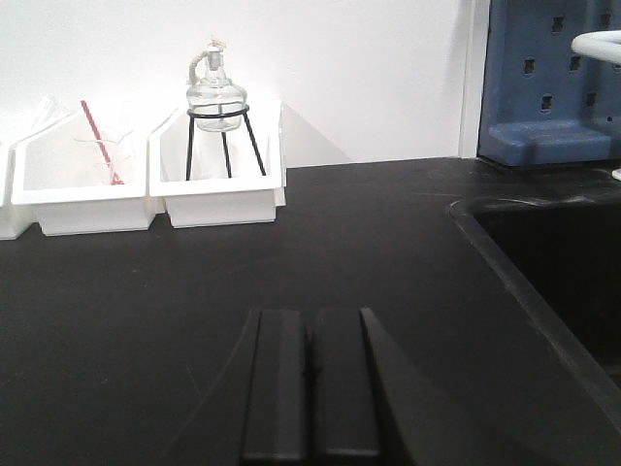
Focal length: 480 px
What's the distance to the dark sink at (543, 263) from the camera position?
about 25.1 inches

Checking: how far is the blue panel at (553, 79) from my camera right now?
about 29.4 inches

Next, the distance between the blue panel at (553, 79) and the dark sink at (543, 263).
about 11.9 inches

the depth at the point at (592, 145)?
about 27.6 inches

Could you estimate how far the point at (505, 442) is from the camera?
about 2.7 inches

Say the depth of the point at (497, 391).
about 13.4 inches

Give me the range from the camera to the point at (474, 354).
about 14.8 inches

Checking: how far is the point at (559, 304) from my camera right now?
about 26.5 inches

